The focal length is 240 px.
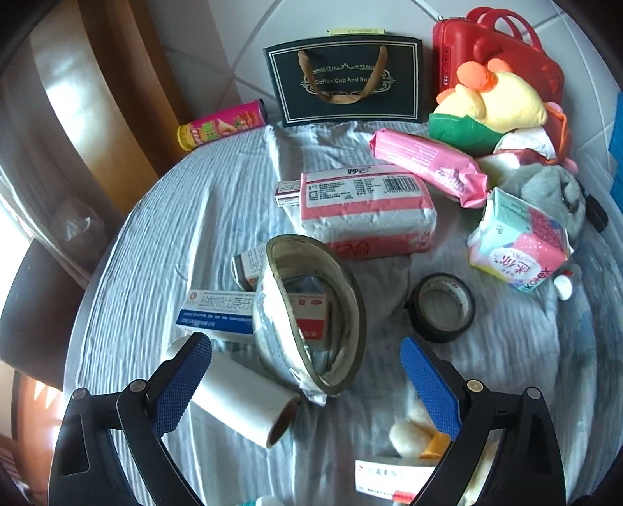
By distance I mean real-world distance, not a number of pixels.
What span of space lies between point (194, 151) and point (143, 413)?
55.5 centimetres

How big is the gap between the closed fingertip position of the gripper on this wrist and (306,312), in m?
0.041

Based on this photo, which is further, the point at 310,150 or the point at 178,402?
the point at 310,150

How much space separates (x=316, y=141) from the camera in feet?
1.159

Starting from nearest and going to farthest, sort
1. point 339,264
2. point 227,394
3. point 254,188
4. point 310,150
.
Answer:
1. point 227,394
2. point 339,264
3. point 254,188
4. point 310,150

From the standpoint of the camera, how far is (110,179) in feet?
1.757

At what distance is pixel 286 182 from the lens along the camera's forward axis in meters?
0.275

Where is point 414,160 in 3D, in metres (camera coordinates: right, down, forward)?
(0.101, -0.100, 0.195)

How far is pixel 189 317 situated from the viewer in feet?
0.614

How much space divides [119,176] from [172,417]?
0.773 m

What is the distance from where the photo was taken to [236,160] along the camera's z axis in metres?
0.380

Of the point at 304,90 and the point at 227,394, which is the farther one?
the point at 304,90

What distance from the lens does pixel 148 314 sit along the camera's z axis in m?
0.226

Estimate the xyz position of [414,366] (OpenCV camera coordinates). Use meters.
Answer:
(0.048, 0.045, 0.093)

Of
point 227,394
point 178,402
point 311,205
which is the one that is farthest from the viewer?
point 311,205

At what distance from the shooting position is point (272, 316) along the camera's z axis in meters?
0.148

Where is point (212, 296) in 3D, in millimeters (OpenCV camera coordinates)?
(-83, 27, 197)

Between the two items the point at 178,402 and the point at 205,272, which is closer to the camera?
the point at 178,402

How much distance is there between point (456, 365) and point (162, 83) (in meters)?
0.698

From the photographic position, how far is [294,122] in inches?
16.21

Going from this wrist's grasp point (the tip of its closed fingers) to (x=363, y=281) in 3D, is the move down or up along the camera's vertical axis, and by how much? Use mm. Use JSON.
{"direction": "up", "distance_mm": 22}

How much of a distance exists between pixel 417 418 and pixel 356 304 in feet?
0.286

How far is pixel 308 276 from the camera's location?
211mm

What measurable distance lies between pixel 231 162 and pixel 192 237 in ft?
0.568

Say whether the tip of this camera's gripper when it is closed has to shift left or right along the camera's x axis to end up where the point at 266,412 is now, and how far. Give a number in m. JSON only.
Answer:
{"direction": "left", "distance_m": 0.023}

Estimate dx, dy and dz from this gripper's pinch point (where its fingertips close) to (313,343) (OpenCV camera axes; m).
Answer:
(0.005, 0.018, 0.028)

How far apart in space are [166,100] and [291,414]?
24.85 inches
